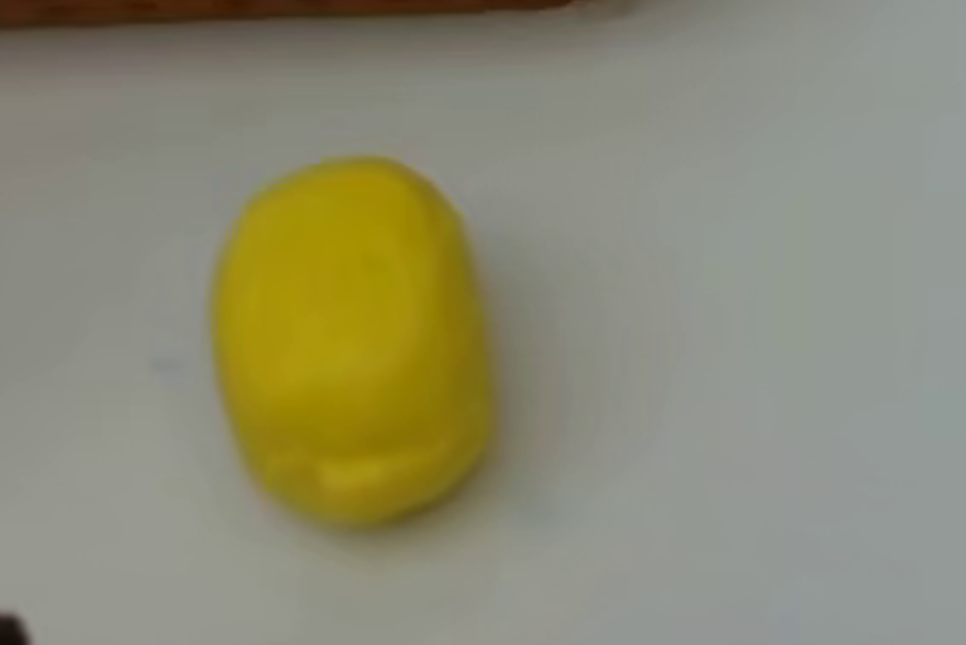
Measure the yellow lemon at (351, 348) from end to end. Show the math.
True span ~ 7.5 cm
Opposite edges: (325, 167), (376, 521)
Span in the image = sqrt((376 - 325)**2 + (521 - 167)**2) = 358 px
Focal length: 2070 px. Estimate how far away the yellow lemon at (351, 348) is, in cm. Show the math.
Depth = focal length * true span / span in the image = 2070 * 7.5 / 358 = 43.4 cm
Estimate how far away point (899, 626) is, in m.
0.421
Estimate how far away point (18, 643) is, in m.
0.118
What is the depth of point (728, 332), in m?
0.474
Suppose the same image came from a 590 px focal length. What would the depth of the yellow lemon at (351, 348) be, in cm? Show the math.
Depth = focal length * true span / span in the image = 590 * 7.5 / 358 = 12.4 cm
